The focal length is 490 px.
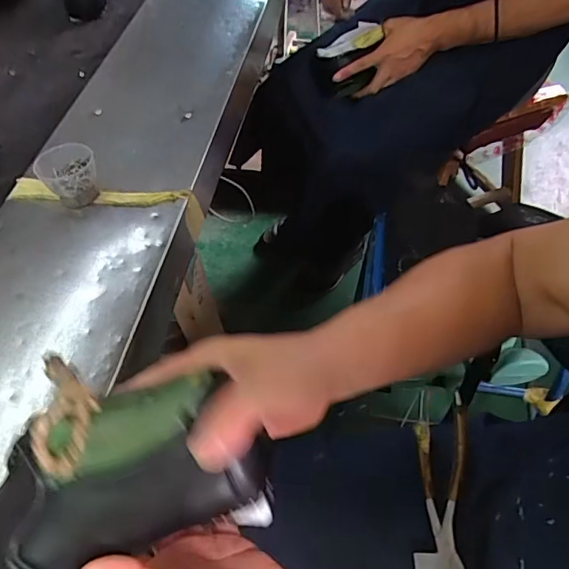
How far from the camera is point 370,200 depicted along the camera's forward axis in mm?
1186

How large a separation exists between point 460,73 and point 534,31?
0.128 m

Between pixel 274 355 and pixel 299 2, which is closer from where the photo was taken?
pixel 274 355

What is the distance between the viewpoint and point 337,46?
0.935 metres

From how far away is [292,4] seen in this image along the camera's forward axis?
2.237m

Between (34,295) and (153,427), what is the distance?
290 millimetres

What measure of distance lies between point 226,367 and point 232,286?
106.4 cm

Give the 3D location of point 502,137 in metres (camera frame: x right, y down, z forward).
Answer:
(0.472, -0.318, 1.083)

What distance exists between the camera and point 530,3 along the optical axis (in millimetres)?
801

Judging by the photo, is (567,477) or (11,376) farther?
(11,376)

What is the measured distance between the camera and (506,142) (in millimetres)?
1109

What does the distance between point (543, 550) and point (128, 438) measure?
0.303 meters

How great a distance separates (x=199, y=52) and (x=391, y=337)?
607 millimetres

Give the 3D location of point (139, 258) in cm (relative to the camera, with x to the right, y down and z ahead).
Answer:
(-15.1, -2.7, 51.4)

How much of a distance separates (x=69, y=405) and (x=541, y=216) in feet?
2.435

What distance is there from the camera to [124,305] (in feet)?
1.580

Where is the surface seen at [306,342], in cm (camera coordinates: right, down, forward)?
(1.5, 3.9, 32.5)

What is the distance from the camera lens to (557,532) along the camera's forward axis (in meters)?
0.346

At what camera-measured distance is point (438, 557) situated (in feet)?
1.503

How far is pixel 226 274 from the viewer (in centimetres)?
138.9

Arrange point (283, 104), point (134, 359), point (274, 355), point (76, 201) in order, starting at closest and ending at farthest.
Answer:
1. point (274, 355)
2. point (76, 201)
3. point (134, 359)
4. point (283, 104)

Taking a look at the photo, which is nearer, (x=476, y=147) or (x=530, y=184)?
(x=476, y=147)

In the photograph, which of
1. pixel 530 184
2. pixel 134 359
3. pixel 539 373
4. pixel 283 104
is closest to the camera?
pixel 134 359
